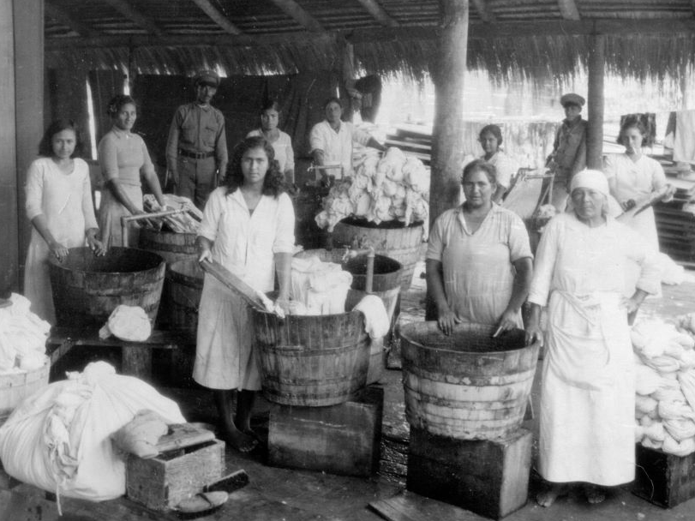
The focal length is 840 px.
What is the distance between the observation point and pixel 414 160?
299 inches

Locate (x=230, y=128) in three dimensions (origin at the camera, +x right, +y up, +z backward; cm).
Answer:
(-181, 203, -1293)

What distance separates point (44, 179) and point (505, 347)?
11.5 ft

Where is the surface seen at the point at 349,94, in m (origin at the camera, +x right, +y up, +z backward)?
(0.02, 2.24, -11.32)

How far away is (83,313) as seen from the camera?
19.4 ft

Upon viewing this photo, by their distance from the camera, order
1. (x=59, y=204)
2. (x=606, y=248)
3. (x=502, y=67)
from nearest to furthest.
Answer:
(x=606, y=248) → (x=59, y=204) → (x=502, y=67)

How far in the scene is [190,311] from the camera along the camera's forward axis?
6413 millimetres

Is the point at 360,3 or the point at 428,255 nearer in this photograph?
the point at 428,255

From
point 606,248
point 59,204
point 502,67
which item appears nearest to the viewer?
point 606,248

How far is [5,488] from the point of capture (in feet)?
14.7

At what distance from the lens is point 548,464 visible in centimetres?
462

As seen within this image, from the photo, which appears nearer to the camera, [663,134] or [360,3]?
[360,3]

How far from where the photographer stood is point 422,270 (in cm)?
1160

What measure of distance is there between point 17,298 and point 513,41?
7.47m

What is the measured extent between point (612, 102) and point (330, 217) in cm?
841

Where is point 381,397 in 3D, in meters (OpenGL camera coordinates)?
(0.21, -0.82, -5.06)

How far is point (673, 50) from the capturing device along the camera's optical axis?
9.90 metres

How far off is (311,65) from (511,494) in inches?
350

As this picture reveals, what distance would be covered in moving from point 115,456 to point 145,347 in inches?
64.3

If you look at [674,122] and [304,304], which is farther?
[674,122]

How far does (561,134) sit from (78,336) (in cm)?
633

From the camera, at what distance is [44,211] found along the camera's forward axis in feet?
20.3

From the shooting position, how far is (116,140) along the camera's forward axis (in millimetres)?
7193
